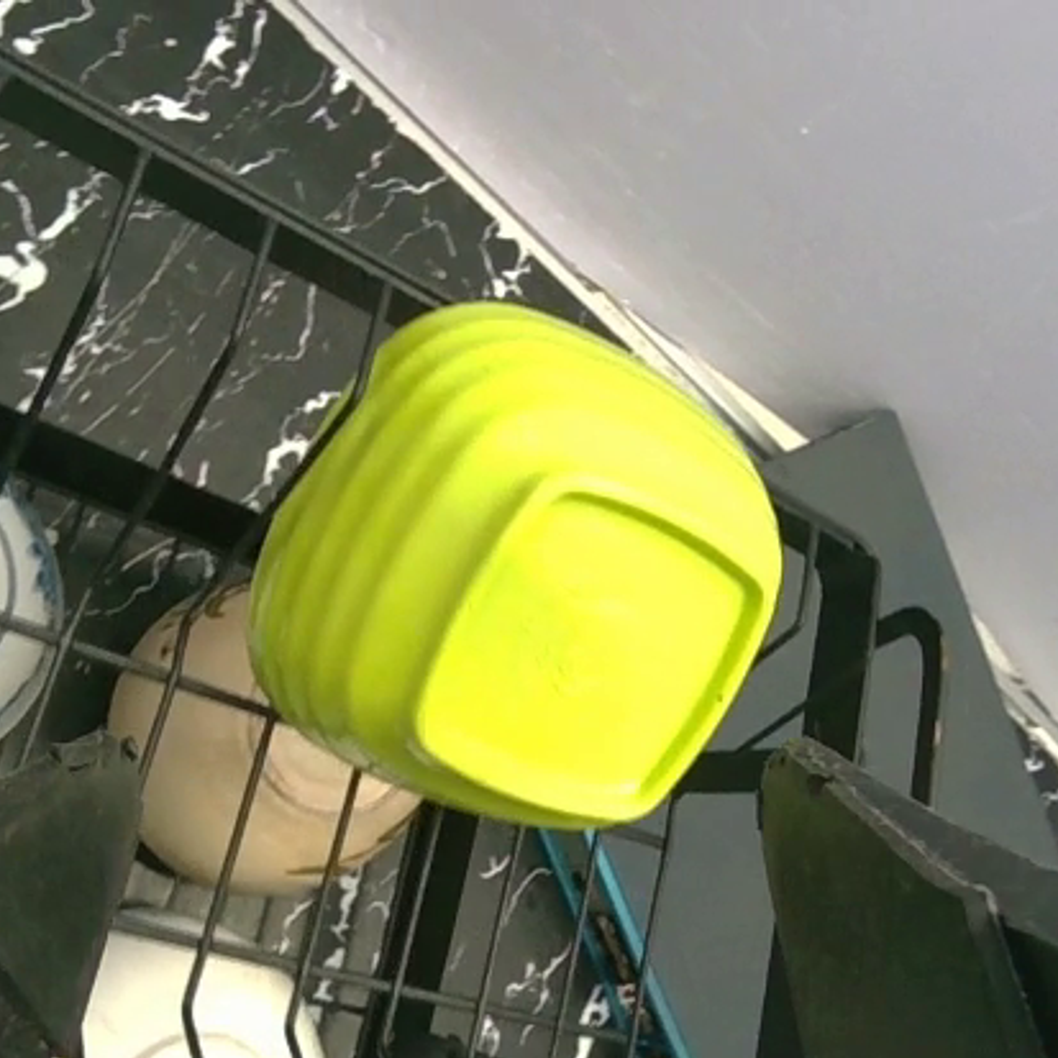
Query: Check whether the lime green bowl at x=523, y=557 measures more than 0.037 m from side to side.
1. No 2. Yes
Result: 2
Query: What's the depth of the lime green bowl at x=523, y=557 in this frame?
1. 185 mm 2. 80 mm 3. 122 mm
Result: 1
